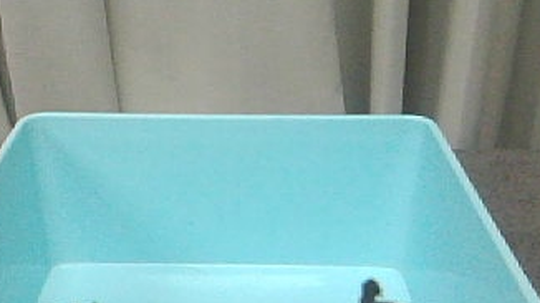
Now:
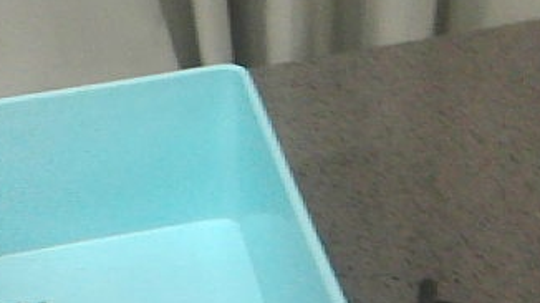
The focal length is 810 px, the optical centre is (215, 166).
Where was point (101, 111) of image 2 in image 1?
[295, 143]
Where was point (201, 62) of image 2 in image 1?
hidden
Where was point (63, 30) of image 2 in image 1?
[251, 83]
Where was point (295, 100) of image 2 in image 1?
hidden
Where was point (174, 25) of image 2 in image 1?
[351, 97]
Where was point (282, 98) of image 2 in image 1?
hidden
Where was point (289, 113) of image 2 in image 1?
hidden
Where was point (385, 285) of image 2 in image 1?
out of view
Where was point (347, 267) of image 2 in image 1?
out of view
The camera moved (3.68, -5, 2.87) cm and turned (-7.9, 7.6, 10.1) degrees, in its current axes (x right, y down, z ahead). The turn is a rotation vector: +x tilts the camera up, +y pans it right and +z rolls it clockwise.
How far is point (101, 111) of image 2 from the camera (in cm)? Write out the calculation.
Match in image 1: (295, 143)
Lens distortion: small
With the camera's turn undone = (295, 143) rotated by (7.9, -7.6, -10.1) degrees = (173, 26)
Parallax in y = 26 - 111 = -85 px
Pixels from centre = 26 - 166 = -140 px
Depth = (focal length * move down - pixels from centre * move ahead) / parallax = (810 * (-5) - (-140) * 2.87) / (-85) = (-4050 - (-401.8)) / (-85) = -3648.2 / (-85) = 42.9 cm
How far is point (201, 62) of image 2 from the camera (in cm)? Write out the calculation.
Match in image 1: hidden, so can't triangulate
Depth by eye ≈ 66.7 cm
